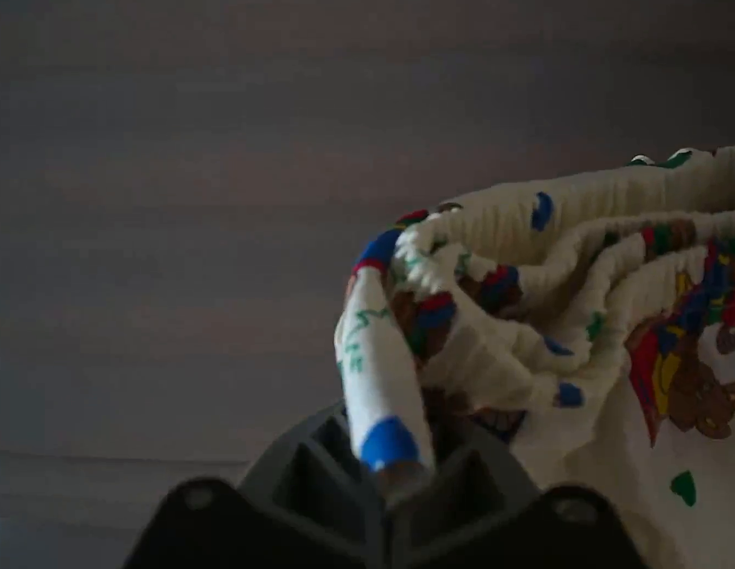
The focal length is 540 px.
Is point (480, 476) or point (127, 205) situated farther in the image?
point (127, 205)

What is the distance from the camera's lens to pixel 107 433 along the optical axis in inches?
36.32

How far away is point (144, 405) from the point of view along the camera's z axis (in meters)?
0.894

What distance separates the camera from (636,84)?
0.684 metres

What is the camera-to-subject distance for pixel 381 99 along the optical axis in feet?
2.273

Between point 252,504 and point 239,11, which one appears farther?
point 239,11

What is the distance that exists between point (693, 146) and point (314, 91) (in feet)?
1.803

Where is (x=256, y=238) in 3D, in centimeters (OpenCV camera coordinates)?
(-16.2, -6.6, 77.0)

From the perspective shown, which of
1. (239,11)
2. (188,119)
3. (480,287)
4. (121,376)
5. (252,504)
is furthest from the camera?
(121,376)

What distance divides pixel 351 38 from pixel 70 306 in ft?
1.972

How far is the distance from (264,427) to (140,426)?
0.719 ft

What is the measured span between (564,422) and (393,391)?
0.057 m

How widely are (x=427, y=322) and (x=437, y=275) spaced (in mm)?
11

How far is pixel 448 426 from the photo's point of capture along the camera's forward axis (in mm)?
103

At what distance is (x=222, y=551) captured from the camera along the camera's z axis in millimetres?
70

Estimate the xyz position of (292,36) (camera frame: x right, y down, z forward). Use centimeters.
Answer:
(-10.0, -32.2, 66.5)

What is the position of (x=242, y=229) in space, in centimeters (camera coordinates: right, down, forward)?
(-18.1, -7.8, 76.6)

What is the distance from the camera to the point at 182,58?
0.679 metres

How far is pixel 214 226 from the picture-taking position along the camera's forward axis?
0.765 m

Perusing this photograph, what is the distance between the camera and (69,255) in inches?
31.48

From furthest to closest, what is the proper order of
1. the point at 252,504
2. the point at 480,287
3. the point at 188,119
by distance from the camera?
the point at 188,119 → the point at 480,287 → the point at 252,504

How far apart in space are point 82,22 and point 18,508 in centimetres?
92.1
